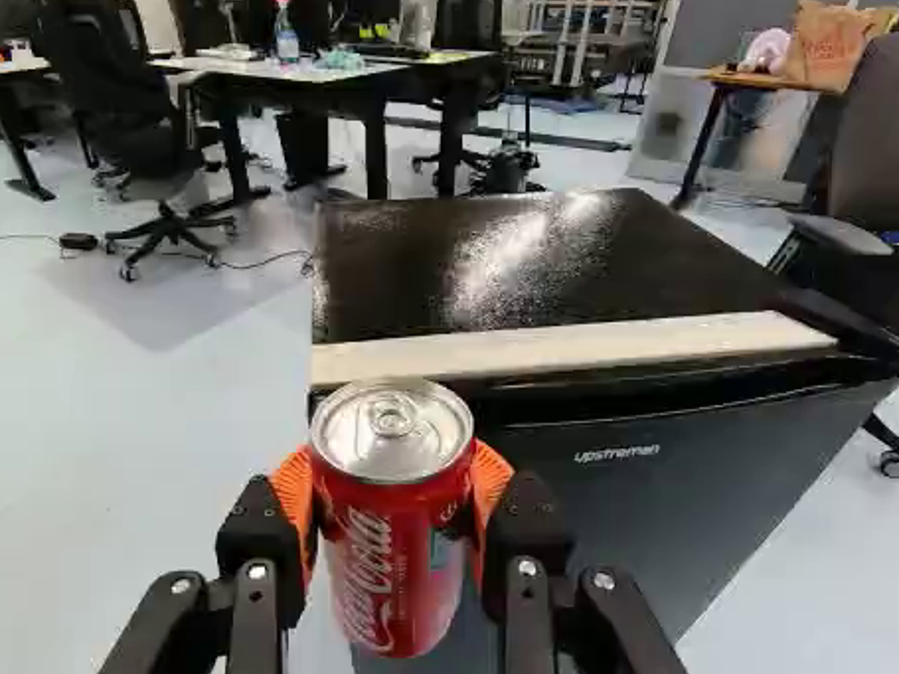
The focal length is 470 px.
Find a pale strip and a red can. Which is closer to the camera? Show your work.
Pale strip: pixel (575, 348), depth ≈ 37.7 cm
Red can: pixel (386, 564), depth ≈ 16.0 cm
Comparison: 16.0 < 37.7
Closer: red can
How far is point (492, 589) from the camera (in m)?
0.130
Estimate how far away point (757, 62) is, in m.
2.421
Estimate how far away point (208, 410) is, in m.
1.486
